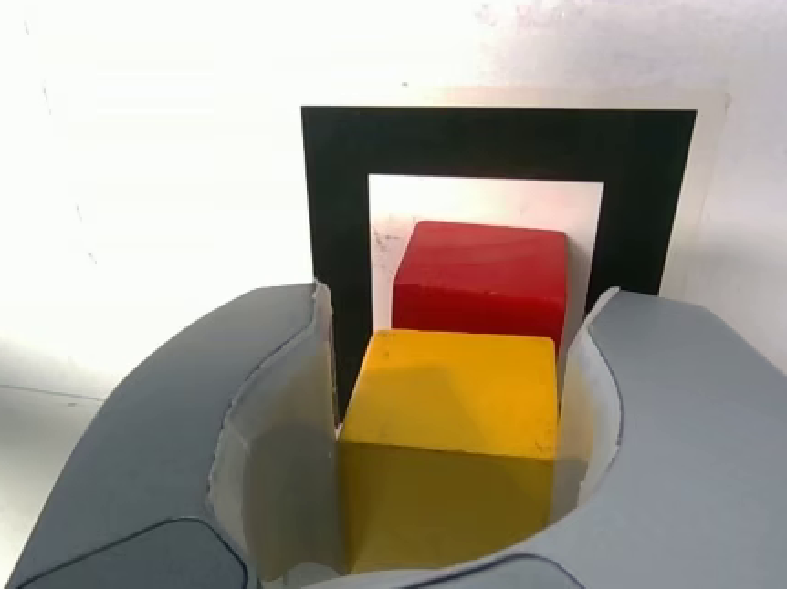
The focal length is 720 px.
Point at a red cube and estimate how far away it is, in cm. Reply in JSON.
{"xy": [466, 278], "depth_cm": 16.9}
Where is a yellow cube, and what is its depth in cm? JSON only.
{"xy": [450, 427], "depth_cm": 12.5}
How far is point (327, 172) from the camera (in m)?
0.20
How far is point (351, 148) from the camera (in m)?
0.19
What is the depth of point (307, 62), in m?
0.18
